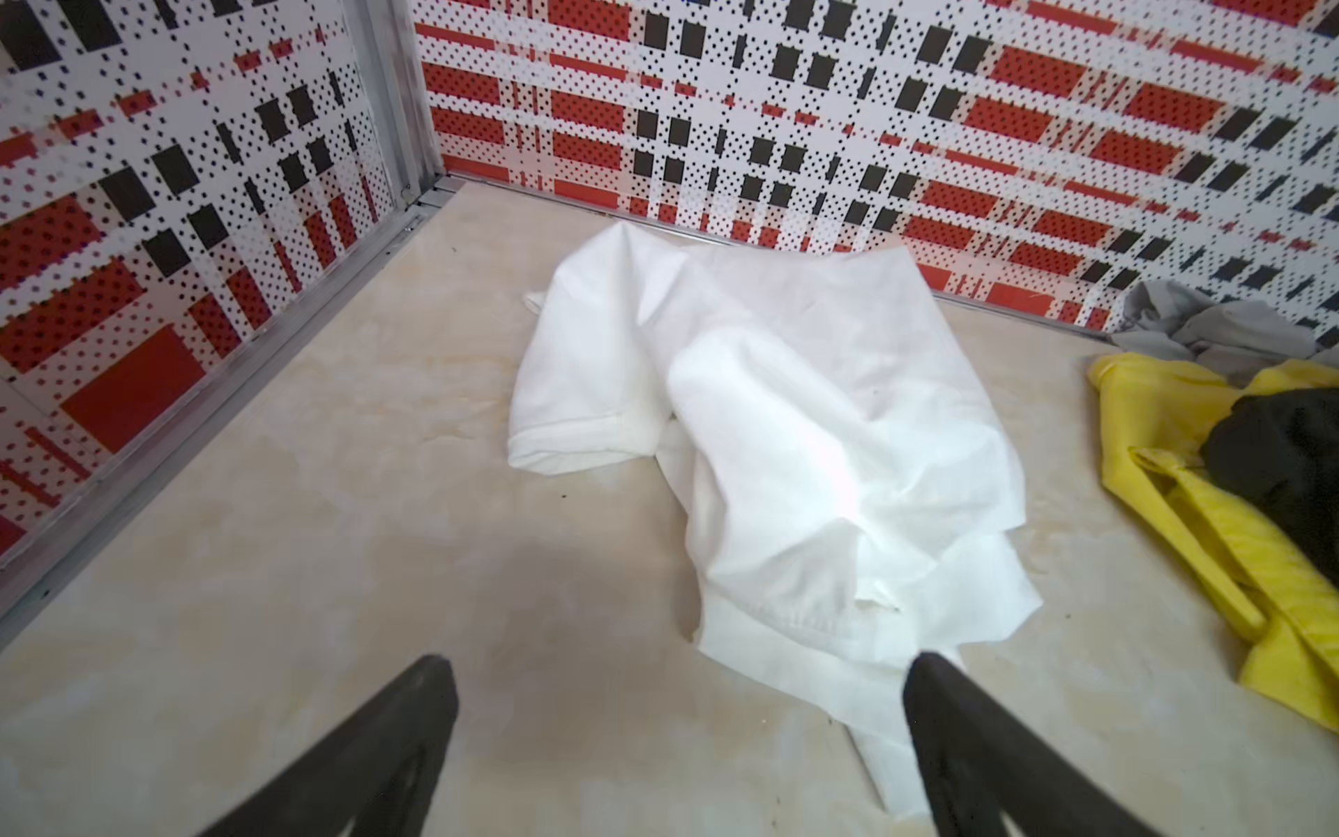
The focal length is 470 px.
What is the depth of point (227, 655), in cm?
19.2
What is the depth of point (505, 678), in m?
0.203
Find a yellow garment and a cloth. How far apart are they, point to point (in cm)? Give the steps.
Yellow garment: pixel (1164, 399), depth ≈ 37.7 cm
Cloth: pixel (783, 373), depth ≈ 21.9 cm
Gap in the image plane ≈ 34.4 cm
Depth gap = 37.7 − 21.9 = 15.8 cm
Total distance = √(gap in the image plane² + depth gap²) = √(34.4² + 15.8²) = 37.9 cm
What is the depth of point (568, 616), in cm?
22.4
